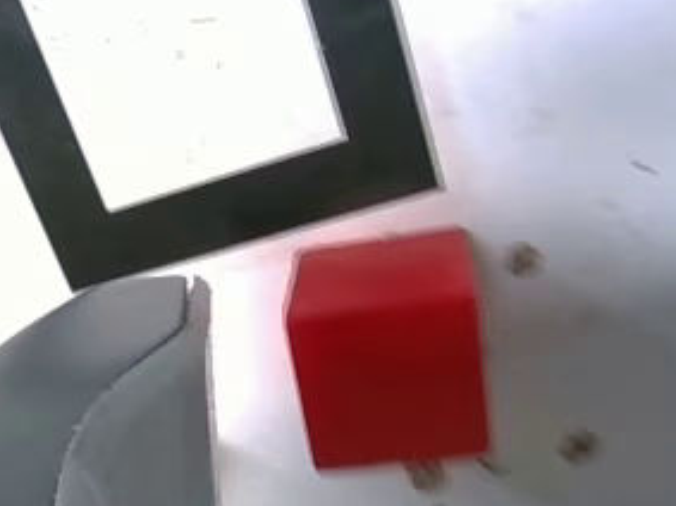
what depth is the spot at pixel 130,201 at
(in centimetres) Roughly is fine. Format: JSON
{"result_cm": 23}
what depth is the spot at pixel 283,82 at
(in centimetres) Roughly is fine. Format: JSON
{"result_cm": 22}
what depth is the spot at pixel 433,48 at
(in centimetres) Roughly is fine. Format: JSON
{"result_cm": 22}
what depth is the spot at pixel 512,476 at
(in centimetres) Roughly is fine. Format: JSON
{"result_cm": 26}
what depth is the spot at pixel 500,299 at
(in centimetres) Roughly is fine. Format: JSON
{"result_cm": 24}
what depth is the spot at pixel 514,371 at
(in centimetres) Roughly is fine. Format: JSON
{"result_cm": 24}
